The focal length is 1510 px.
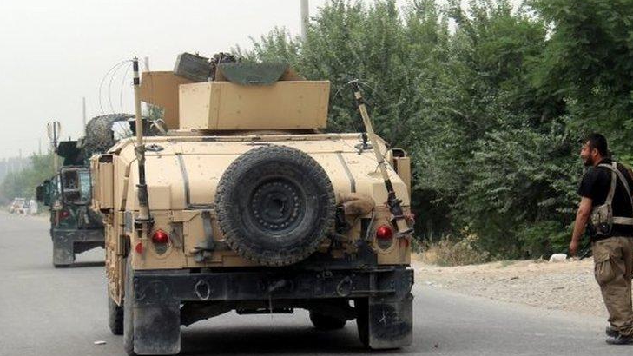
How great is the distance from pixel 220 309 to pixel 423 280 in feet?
38.7

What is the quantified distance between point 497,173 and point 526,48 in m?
2.48

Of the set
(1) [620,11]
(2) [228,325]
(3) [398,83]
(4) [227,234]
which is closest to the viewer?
(4) [227,234]

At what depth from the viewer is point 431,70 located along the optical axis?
35.2 metres

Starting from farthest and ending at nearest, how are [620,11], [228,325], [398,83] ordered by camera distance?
[398,83] → [620,11] → [228,325]

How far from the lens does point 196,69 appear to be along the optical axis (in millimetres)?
15343

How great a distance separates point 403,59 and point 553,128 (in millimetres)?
9309

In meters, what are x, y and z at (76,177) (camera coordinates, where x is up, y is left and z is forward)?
(0.01, 4.66, 29.40)

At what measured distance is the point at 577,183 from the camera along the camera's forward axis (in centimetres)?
2745

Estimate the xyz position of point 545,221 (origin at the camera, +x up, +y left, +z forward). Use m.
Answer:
(-0.83, -4.36, 28.90)

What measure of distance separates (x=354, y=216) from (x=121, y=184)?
7.34 feet

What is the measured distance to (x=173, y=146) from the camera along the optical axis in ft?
43.8

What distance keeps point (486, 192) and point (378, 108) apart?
6.96 metres

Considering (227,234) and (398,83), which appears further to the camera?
(398,83)

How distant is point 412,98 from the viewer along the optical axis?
36247 millimetres

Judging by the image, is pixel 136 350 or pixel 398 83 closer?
pixel 136 350

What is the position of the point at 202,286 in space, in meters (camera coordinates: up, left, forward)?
(-0.88, 0.93, 12.37)

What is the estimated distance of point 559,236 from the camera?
2808cm

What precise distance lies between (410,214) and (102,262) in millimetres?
19726

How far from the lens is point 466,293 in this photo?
2120cm

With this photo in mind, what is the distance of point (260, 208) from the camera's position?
12.2m

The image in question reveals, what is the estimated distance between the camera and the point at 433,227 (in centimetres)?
3667

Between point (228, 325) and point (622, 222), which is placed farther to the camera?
point (228, 325)
